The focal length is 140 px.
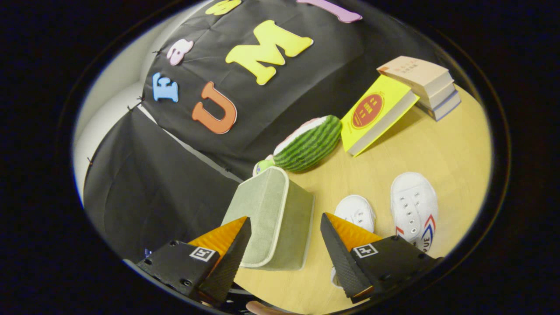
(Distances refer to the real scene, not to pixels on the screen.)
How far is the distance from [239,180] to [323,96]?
963 mm

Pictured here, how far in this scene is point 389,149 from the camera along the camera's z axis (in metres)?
0.297

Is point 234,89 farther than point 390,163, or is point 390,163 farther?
point 234,89

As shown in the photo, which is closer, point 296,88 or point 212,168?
point 296,88

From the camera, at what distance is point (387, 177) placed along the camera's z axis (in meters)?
0.259

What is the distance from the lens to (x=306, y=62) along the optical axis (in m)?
0.460

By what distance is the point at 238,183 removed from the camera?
106.2 centimetres

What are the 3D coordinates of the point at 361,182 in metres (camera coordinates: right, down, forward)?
(0.196, 0.066, 0.316)

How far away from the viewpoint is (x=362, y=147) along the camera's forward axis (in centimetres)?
35.5

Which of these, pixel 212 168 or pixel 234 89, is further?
pixel 212 168

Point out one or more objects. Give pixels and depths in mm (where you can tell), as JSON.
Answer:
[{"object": "watermelon-patterned plush", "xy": [308, 144], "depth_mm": 431}, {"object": "yellow book", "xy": [376, 111], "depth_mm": 292}, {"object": "grey-green fabric storage box", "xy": [273, 216], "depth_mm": 274}, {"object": "wooden table", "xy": [420, 148]}]

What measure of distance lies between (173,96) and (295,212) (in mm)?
1093

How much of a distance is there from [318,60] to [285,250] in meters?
0.750

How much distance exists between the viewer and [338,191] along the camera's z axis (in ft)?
1.167

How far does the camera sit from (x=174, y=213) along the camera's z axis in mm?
702

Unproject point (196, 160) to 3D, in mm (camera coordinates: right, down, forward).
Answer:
(-676, 6, 942)

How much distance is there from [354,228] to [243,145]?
0.856m

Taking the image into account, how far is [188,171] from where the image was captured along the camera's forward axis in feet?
2.884
